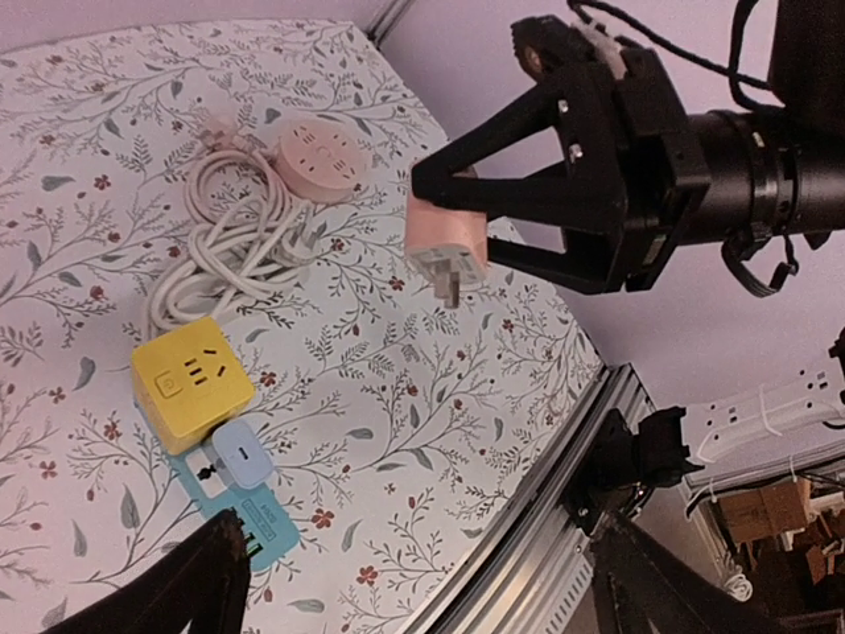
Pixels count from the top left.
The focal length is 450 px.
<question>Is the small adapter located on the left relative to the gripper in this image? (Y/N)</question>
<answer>Y.</answer>
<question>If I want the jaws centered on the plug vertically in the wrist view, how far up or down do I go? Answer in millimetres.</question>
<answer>Up 41 millimeters.</answer>
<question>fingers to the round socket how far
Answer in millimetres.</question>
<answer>429 millimeters.</answer>
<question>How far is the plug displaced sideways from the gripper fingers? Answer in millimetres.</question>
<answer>Right 10 millimeters.</answer>
